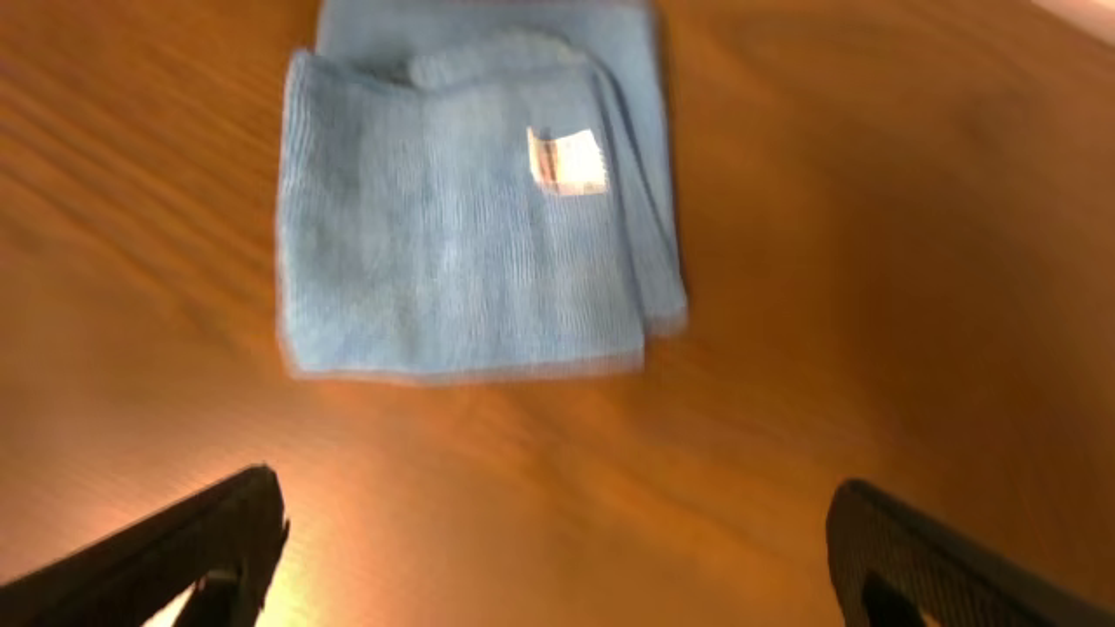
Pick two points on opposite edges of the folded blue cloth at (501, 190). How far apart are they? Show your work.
Actual size: about 17.6 cm
Edges: (279, 190), (671, 190)
Size in pixels = 671 - 279 = 392 px
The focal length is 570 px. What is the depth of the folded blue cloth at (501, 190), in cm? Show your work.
Depth = focal length * actual size / size in pixels = 570 * 17.6 / 392 = 25.6 cm
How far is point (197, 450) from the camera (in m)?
0.24
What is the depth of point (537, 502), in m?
0.24
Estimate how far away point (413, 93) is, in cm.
26.5
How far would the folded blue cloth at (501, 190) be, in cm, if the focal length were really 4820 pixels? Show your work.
Depth = focal length * actual size / size in pixels = 4820 * 17.6 / 392 = 216.4 cm
